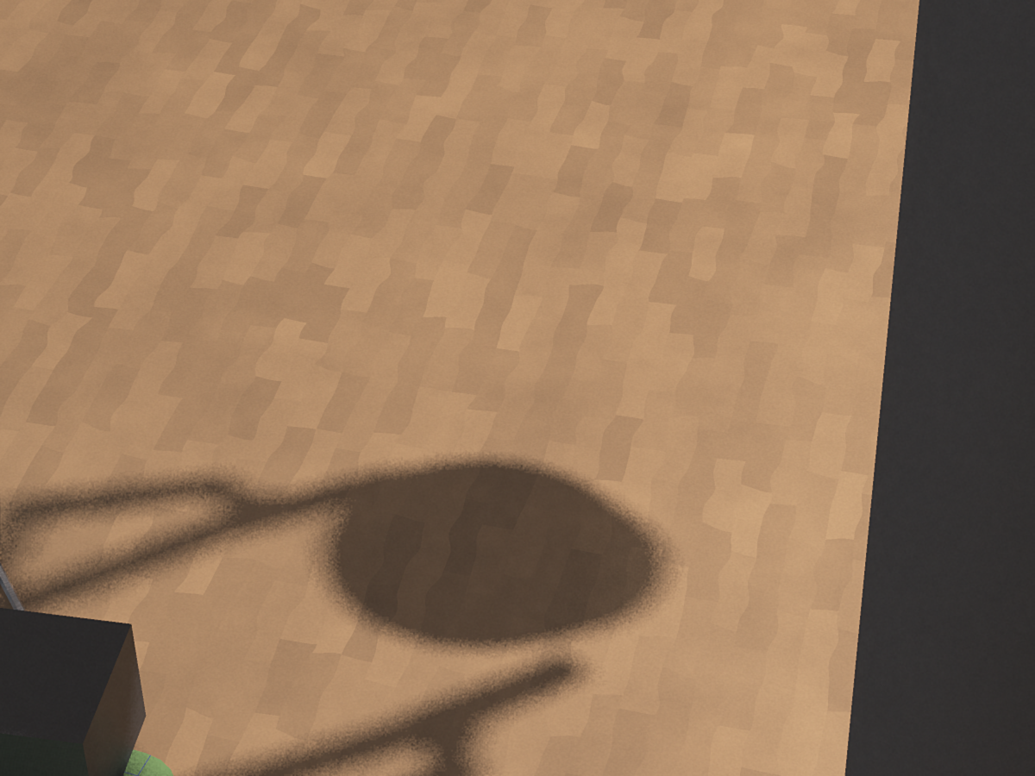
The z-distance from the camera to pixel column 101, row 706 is sixty-eight centimetres.
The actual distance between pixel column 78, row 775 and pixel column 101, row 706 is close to two centimetres.
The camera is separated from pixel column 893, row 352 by twenty-nine centimetres.
